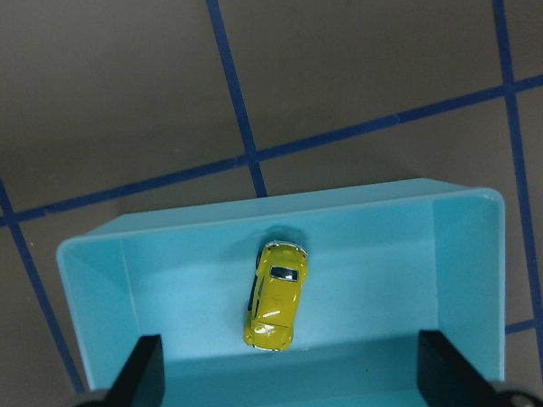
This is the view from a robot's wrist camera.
How far forward until the jaws are level with the yellow beetle car at 282,260? Use meters. Number only. 0.203
